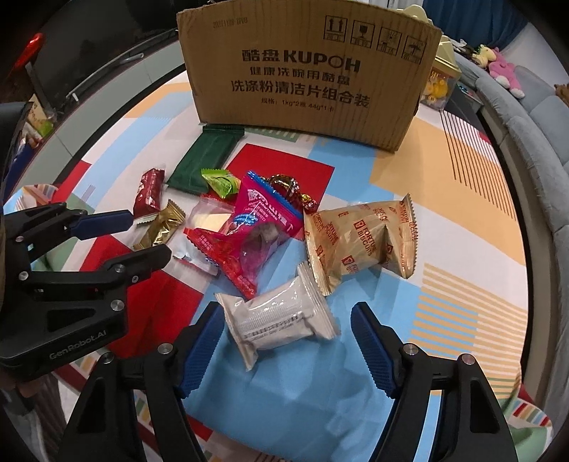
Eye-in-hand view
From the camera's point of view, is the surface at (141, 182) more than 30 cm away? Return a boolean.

False

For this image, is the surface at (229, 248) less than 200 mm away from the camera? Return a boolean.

True

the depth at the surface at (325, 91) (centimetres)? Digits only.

15.9

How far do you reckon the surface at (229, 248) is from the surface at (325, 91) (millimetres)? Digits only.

159

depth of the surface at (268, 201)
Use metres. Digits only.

0.148

